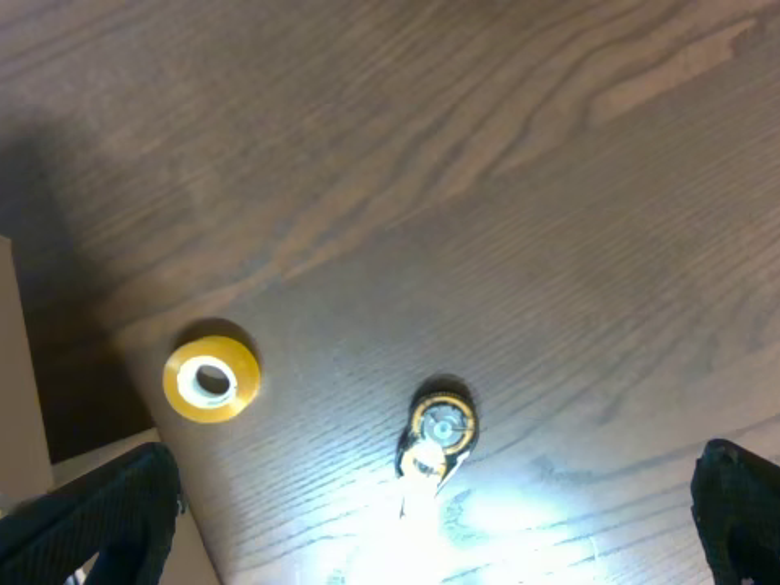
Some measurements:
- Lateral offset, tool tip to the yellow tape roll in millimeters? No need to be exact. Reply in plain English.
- Maybe 149mm left.
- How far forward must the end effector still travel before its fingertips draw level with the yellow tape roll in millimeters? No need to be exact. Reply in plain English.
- The yellow tape roll: 202mm.
